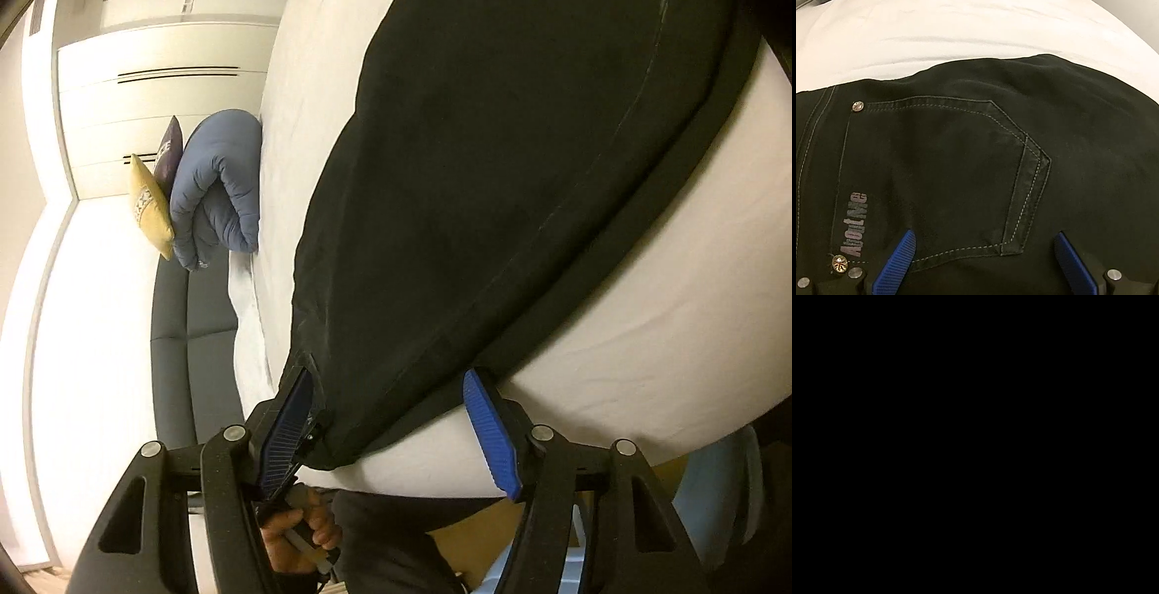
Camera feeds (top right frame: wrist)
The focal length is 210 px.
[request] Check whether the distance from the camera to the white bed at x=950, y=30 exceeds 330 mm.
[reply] Nope.
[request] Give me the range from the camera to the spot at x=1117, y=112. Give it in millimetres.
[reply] 186 mm.
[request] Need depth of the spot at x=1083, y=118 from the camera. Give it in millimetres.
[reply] 175 mm.
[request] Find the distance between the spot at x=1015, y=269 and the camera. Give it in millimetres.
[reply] 104 mm.
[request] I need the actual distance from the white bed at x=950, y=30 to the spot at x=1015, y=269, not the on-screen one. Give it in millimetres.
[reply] 285 mm.
